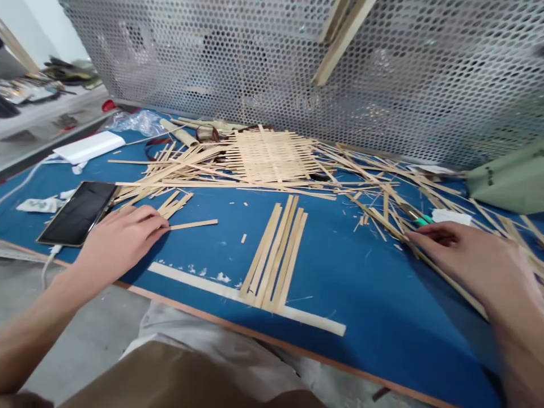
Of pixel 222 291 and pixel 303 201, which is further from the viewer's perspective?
pixel 303 201

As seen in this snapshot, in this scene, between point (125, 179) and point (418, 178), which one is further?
point (418, 178)

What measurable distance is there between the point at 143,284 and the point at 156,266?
0.035 meters

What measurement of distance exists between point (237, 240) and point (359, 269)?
0.201m

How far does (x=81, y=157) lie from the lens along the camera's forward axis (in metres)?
0.302

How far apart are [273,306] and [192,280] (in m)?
0.122

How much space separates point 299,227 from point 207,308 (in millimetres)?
229

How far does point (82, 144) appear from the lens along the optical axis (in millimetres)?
313

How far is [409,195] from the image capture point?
0.513 metres

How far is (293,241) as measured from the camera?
0.338 meters

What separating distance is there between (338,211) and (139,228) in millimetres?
368

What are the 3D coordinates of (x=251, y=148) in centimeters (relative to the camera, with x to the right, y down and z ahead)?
(-5.1, -17.5, 43.2)

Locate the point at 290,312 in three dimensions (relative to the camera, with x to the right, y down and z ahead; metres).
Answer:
(0.022, 0.195, 0.258)

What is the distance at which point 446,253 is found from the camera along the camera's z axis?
33.1cm

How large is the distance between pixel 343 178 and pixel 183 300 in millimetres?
475

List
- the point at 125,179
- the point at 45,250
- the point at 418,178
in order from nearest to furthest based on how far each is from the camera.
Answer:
the point at 45,250, the point at 125,179, the point at 418,178

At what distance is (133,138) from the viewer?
1.364ft

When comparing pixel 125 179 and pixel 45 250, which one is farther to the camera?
pixel 125 179

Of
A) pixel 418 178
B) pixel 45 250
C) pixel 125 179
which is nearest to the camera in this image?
pixel 45 250

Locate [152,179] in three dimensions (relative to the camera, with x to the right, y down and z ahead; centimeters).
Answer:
(-24.5, -6.9, 32.0)

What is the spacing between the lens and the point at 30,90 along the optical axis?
0.429 m

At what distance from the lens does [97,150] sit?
0.327 m

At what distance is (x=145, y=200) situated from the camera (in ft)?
0.980
